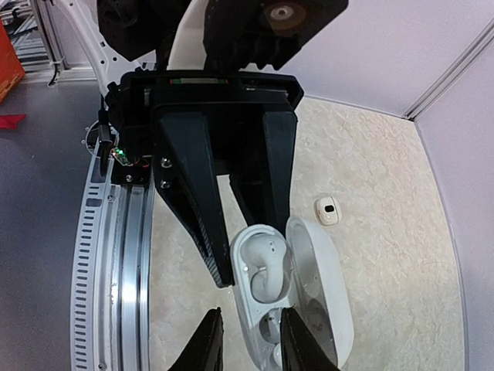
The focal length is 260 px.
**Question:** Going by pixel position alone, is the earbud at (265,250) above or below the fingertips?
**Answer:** Above.

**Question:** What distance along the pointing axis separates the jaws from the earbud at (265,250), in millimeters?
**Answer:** 15 millimeters.

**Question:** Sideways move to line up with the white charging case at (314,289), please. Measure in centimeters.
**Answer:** 2.3 centimeters to the right.

